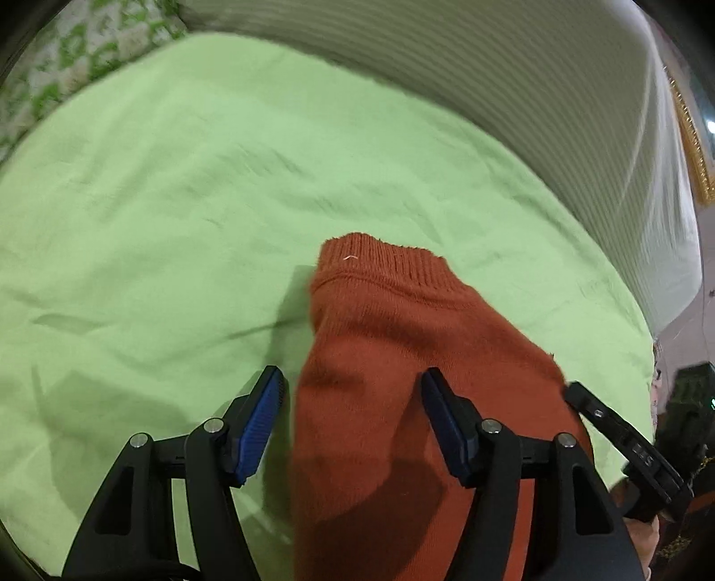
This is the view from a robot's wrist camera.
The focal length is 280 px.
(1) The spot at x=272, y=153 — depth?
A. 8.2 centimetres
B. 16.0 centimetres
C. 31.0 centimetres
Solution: B. 16.0 centimetres
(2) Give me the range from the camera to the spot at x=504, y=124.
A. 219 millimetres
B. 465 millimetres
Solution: A. 219 millimetres
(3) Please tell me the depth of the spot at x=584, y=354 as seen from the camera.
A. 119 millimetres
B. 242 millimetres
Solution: B. 242 millimetres
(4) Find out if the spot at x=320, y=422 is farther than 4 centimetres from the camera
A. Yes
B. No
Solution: A. Yes
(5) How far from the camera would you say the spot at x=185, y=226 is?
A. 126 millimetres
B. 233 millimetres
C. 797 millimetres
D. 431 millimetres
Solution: A. 126 millimetres
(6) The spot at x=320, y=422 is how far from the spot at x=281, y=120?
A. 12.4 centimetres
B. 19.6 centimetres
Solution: B. 19.6 centimetres
